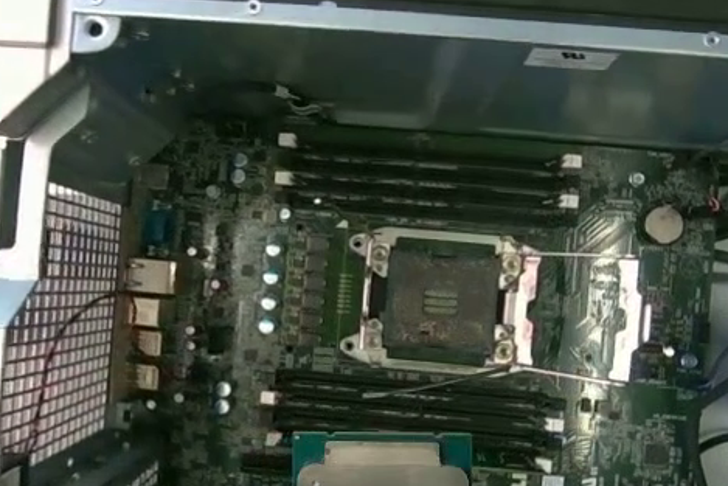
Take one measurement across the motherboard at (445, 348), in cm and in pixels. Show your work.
Real span ≈ 30.2 cm
Edge pixels: (139, 332), (703, 362)
Span in the image = √((703 − 139)² + (362 − 332)²) = 565 px
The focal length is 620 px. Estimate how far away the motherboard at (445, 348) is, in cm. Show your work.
Depth = focal length × real span / span in the image = 620 × 30.2 / 565 = 33.1 cm
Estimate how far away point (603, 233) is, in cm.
33.2
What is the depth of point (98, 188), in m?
0.276
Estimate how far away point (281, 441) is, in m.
0.322
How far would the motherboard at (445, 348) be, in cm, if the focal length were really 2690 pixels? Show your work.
Depth = focal length × real span / span in the image = 2690 × 30.2 / 565 = 143.8 cm
